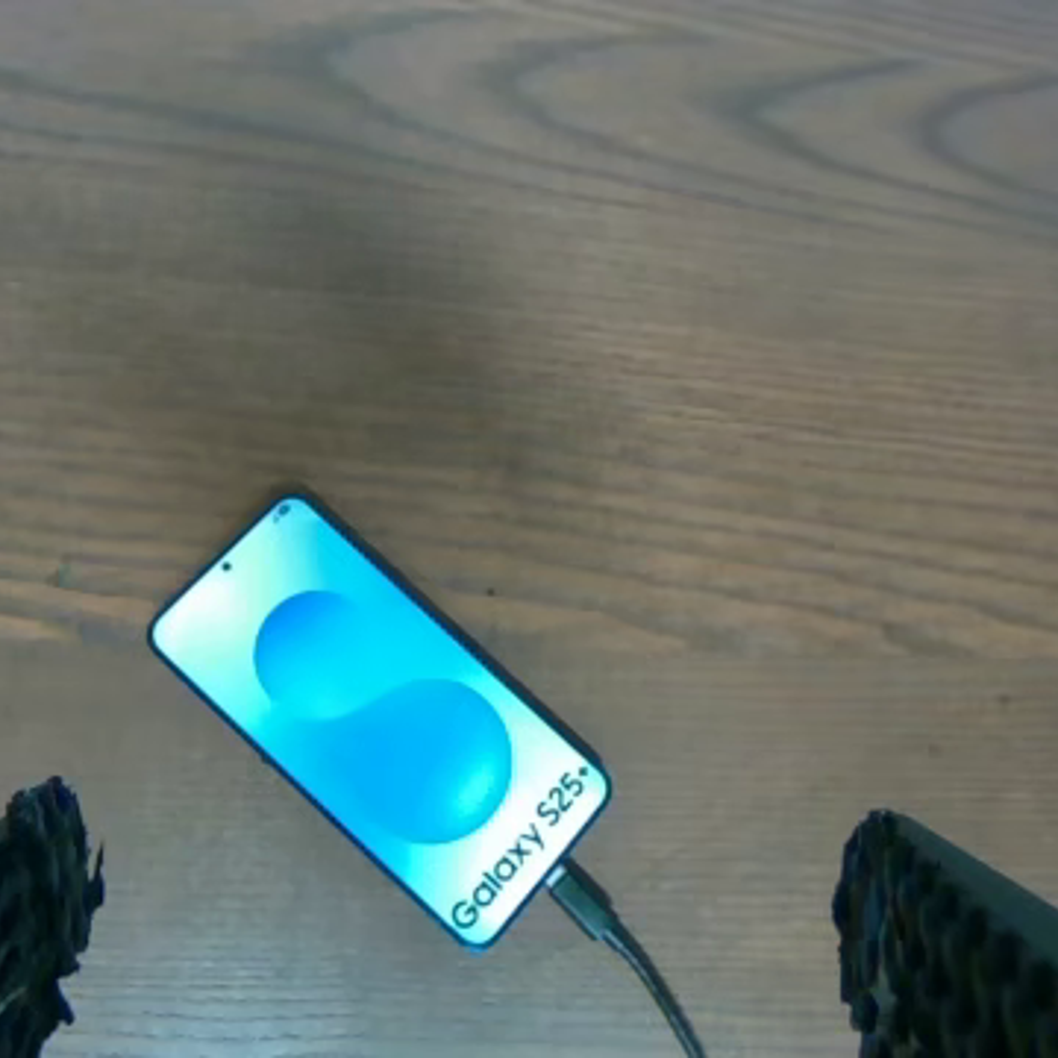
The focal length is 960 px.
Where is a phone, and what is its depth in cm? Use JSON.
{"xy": [430, 753], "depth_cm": 32.4}
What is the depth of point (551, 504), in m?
0.366
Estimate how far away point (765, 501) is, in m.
0.379
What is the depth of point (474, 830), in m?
0.320
